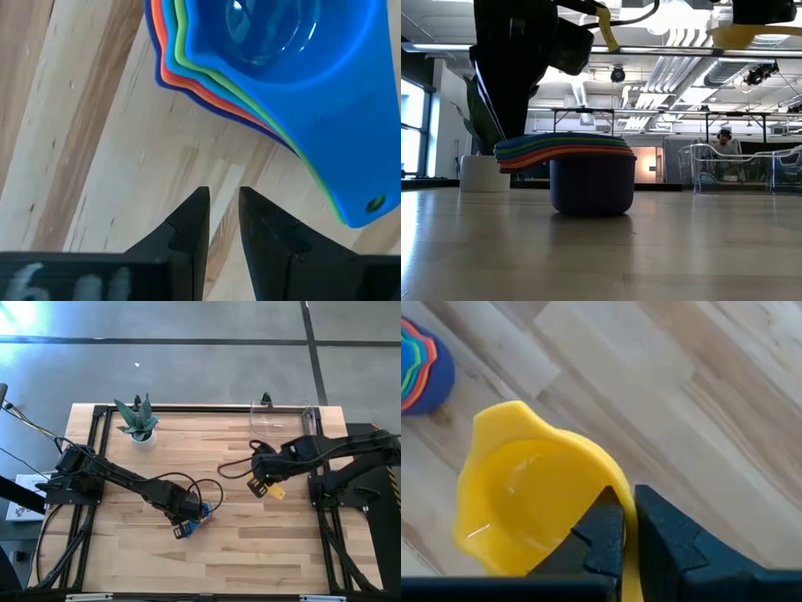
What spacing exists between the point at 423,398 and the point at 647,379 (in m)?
0.189

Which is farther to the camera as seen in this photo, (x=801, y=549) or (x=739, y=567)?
(x=801, y=549)

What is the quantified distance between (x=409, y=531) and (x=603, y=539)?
334mm

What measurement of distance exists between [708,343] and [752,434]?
0.088 meters

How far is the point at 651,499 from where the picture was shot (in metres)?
0.094

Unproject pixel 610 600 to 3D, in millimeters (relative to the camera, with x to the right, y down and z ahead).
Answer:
(1, 14, 35)

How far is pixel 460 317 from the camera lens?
322mm

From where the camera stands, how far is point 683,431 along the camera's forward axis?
31.6 centimetres

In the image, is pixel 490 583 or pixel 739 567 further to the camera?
pixel 739 567

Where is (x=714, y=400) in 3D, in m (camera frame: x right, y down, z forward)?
(0.098, -0.045, 0.313)

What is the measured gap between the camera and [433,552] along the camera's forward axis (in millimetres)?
341

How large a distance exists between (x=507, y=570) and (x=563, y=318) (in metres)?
0.259

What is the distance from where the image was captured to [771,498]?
0.316 metres

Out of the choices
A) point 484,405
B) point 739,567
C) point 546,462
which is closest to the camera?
point 739,567

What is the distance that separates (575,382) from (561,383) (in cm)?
1.3

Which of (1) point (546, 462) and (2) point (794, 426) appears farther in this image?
(2) point (794, 426)

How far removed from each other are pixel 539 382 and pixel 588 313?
2.97 inches

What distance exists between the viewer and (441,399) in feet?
1.045

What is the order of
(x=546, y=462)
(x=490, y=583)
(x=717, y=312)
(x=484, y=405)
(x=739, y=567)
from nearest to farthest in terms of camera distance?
1. (x=490, y=583)
2. (x=739, y=567)
3. (x=546, y=462)
4. (x=717, y=312)
5. (x=484, y=405)

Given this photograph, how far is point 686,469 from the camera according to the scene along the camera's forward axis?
31.9 cm

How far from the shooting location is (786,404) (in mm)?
308

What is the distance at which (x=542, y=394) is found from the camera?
0.322 meters

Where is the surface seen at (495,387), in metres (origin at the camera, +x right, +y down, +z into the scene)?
(-0.098, -0.059, 0.325)
